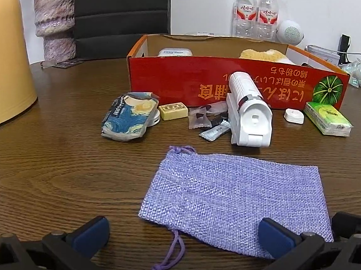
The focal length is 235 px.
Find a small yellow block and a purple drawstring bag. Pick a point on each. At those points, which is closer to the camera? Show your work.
Small yellow block: at (173, 111), depth ≈ 27.0 cm
Purple drawstring bag: at (233, 199), depth ≈ 16.6 cm
Depths: 16.6 < 27.0
Closer to the camera: purple drawstring bag
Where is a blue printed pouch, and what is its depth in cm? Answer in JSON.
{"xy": [129, 117], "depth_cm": 24.1}
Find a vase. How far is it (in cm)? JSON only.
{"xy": [55, 19], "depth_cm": 46.3}
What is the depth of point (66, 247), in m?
0.080
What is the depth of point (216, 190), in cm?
17.1
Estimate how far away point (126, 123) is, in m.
0.237
